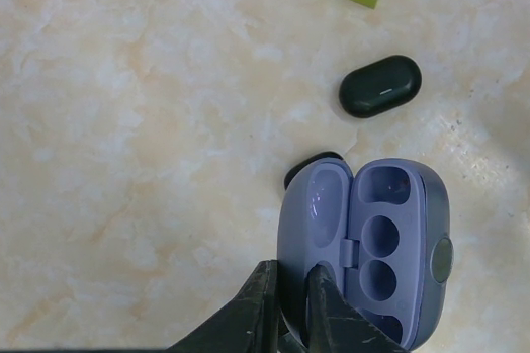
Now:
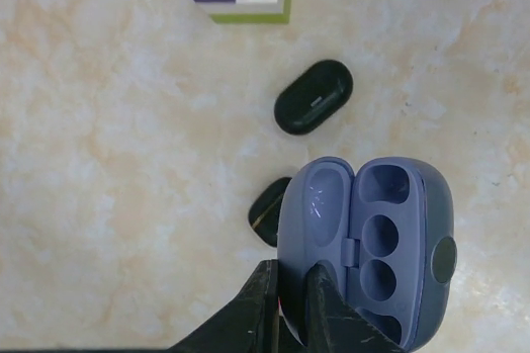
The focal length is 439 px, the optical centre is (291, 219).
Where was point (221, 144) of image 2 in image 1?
[273, 99]
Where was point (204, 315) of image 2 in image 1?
[207, 260]
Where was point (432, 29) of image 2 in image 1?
[499, 63]
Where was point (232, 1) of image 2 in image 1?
out of view
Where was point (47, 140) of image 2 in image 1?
[82, 32]
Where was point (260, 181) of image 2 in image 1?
[303, 148]
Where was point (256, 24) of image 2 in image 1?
out of view
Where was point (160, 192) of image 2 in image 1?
[195, 127]
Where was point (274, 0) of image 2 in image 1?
out of view
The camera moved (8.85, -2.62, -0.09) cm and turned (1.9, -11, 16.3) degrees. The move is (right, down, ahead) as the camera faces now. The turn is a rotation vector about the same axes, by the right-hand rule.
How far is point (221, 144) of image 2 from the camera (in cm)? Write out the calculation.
In image 1: (273, 99)
Lens distortion: small
With the camera's turn undone = (273, 99) rotated by (-1.9, 11, -16.3) degrees = (325, 112)
Disparity in x = 325 - 221 = 104 px
Pixels from centre = 325 - 291 = 34 px
Depth = (focal length · move right - pixels from centre · move ahead) / disparity = (439 · 8.85 - 34 · (-0.09)) / 104 = (3885.15 - (-3.06)) / 104 = 3888.21 / 104 = 37.4 cm
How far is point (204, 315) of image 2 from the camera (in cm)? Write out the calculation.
In image 1: (207, 260)
Lens distortion: small
With the camera's turn undone = (207, 260) rotated by (-1.9, 11, -16.3) degrees = (308, 284)
Disparity in x = 308 - 204 = 104 px
Pixels from centre = 308 - 291 = 17 px
Depth = (focal length · move right - pixels from centre · move ahead) / disparity = (439 · 8.85 - 17 · (-0.09)) / 104 = (3885.15 - (-1.53)) / 104 = 3886.68 / 104 = 37.4 cm
